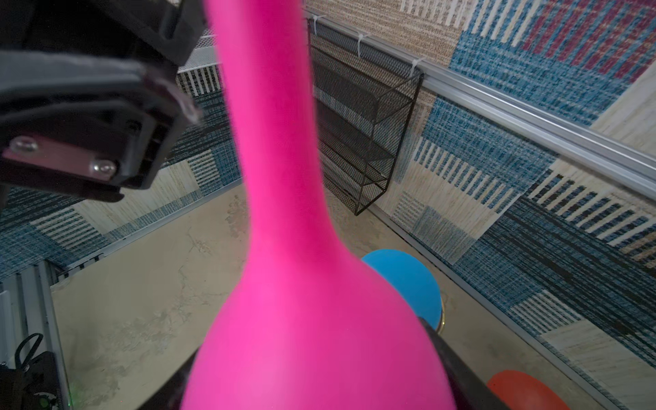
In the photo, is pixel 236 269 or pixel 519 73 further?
pixel 236 269

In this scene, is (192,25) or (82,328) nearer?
(192,25)

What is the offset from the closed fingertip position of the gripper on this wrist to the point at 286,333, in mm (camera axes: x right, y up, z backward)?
(-8, 23, 42)

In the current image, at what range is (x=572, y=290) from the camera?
43.0 cm

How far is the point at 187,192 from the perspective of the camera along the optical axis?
704 mm

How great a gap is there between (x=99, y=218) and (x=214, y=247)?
29.0 centimetres

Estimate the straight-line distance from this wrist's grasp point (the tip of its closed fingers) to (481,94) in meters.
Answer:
0.41

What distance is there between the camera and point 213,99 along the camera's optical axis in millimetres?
602

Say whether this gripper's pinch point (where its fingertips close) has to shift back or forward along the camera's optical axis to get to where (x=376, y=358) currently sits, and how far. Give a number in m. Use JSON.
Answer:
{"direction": "back", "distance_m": 0.040}

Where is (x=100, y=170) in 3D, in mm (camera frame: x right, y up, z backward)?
(-93, 12, -96)

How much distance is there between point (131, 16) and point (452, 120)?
0.49 m

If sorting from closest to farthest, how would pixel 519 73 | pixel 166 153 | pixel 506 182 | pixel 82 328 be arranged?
pixel 166 153 < pixel 519 73 < pixel 506 182 < pixel 82 328

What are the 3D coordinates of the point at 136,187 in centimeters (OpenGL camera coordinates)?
(-8.8, 0.7, -10.8)

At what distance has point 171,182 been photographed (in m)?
0.65

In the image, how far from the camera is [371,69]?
48.2 centimetres

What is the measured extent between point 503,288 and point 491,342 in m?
0.12

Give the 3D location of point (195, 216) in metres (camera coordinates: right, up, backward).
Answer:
(-0.359, -0.036, -0.646)

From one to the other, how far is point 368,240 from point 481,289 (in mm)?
298

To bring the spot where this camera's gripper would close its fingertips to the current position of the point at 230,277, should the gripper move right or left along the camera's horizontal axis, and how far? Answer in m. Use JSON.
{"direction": "left", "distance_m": 0.220}

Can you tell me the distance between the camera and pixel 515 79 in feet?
1.15

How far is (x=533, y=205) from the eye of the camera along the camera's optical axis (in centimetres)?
41.5

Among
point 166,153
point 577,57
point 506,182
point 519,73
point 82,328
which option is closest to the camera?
point 166,153

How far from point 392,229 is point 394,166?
16.9 centimetres

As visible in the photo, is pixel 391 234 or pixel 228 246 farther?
pixel 391 234

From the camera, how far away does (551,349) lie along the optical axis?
50.7 centimetres

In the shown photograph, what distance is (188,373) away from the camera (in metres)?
0.06

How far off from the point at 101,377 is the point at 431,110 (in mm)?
787
